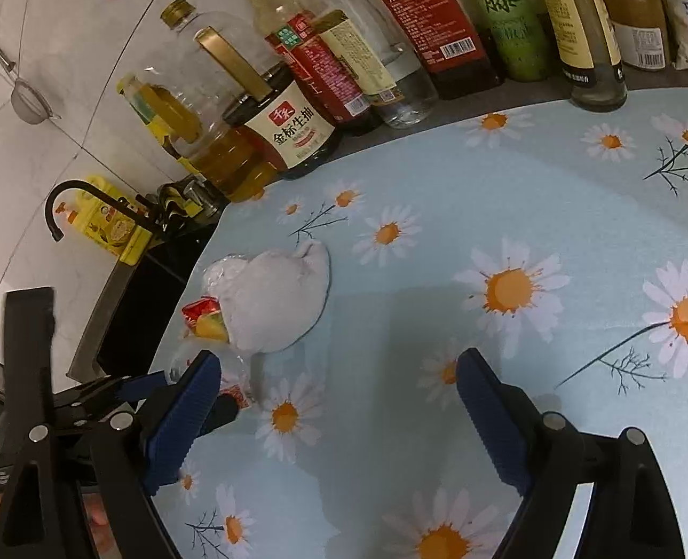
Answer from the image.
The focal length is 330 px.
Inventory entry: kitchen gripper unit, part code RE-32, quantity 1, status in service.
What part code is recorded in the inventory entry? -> Part code RE-32
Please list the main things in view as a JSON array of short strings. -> ["assorted bottles", "black tap", "sink", "yellow bottle", "small strainer", "white cloth-like item", "colourful plastic packaging", "patterned table covering", "gripper jaws"]
Is it the case that the black tap at (80,184) is closer to the camera than the yellow soap bottle at (108,229)? -> yes
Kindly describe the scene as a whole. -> The photograph shows a kitchen area with a floral-patterned surface and a row of bottles along its far edge. A white, cloth-like item and some plastic packaging lie towards the left, near a sink with a black tap. Two dark gripper jaws extend into view from the bottom of the image.
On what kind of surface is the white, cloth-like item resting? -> It is resting on a flat surface with a light blue covering.
How far away does pixel (379,37) sit from the point where this was shot? No need to be exact. -> 0.22 meters
